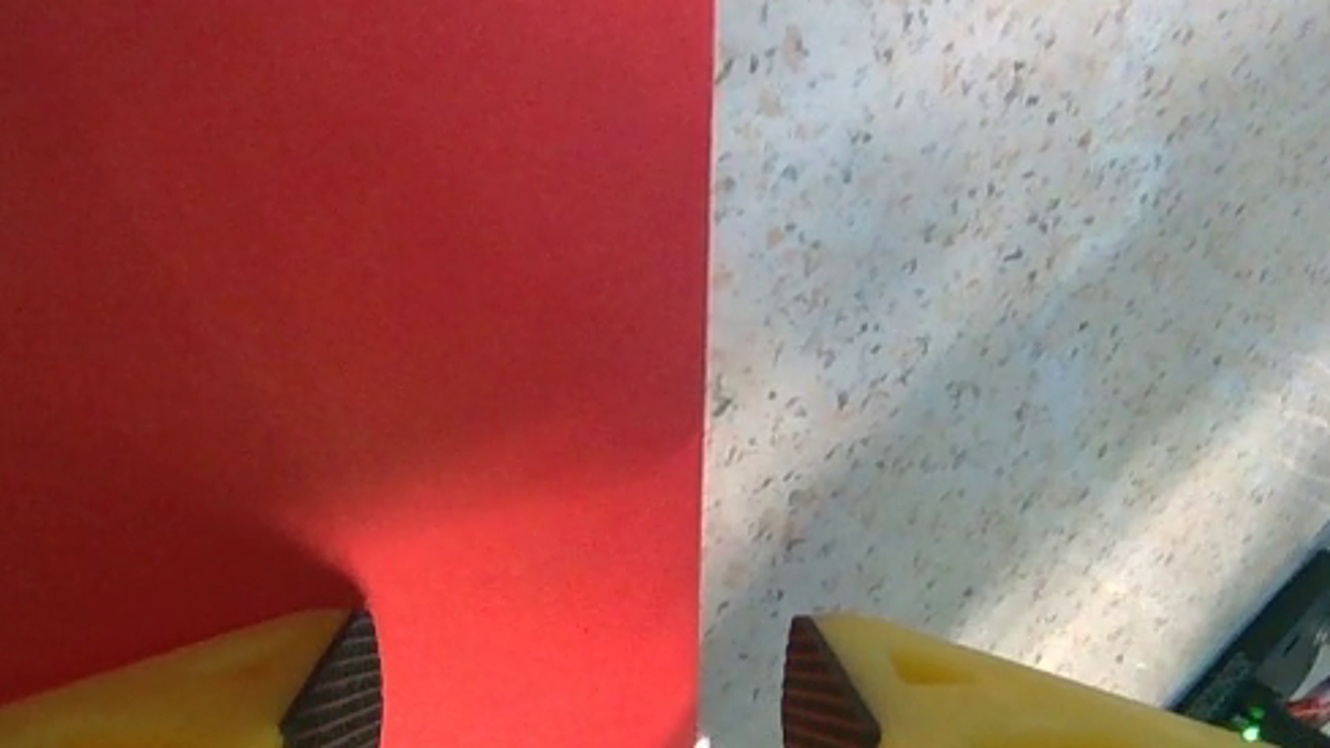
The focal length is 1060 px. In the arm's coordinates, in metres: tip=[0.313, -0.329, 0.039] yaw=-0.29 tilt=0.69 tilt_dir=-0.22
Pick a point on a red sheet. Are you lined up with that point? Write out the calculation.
Red sheet: pixel (205, 137)
Spot straight below the gripper: (449, 540)
Offset right in the picture ≈ -0.018 m
Offset up in the picture ≈ 0.046 m
Picture right, in the arm's axes = (cos(yaw), sin(yaw)) = (cos(-0.29), sin(-0.29)) = (0.958, -0.286)
Picture up, in the arm's axes = (-sin(yaw), cos(yaw)) = (0.286, 0.958)
Move = offset right · picture right + offset up · picture up = -0.018 · (0.958, -0.286) + 0.046 · (0.286, 0.958) = (-0.004, 0.049) m
Goal = tip + move = (0.313, -0.329) + (-0.004, 0.049) = (0.309, -0.280) m
Length of the move = √((-0.004)² + 0.049²) = 0.049 m
Lined up (within 0.02 m)? 0.049 ≥ 0.02, so no
